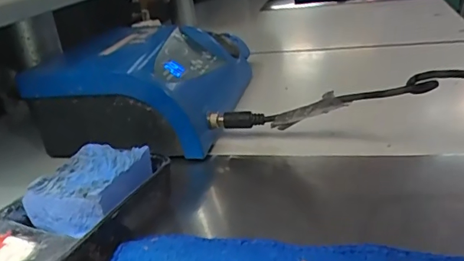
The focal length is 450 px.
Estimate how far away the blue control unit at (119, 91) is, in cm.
48.5
